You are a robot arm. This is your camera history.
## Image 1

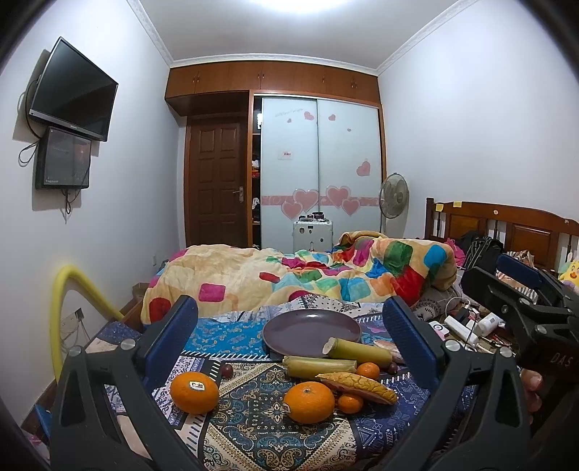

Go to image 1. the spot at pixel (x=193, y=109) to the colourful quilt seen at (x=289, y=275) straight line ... 2609 millimetres.
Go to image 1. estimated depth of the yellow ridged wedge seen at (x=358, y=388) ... 214 millimetres.
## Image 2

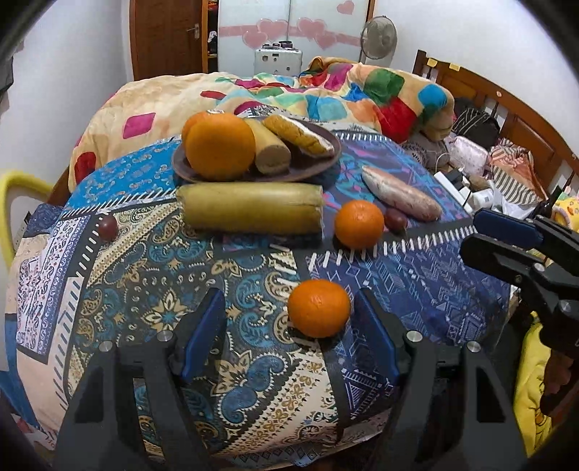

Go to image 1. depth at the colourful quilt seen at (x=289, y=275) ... 819 millimetres.
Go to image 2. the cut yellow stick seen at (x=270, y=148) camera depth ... 192 millimetres.
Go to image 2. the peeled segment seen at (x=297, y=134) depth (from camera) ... 202 millimetres.
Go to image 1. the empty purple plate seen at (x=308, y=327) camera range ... 446 millimetres.
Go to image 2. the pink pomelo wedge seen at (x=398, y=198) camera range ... 192 millimetres.
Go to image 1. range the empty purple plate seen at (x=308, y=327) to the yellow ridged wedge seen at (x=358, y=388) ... 237 millimetres.
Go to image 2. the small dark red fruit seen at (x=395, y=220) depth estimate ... 176 millimetres.
